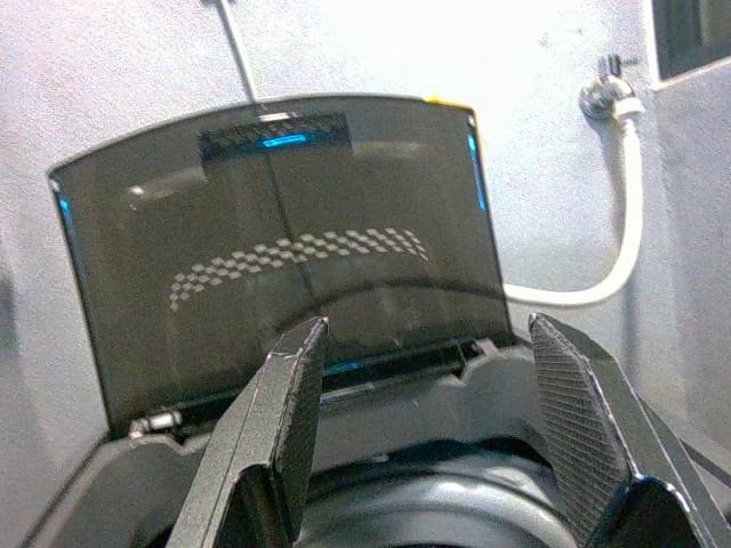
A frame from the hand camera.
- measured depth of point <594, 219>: 70.7 centimetres
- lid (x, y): <286, 250>
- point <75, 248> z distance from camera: 45.8 centimetres
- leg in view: no
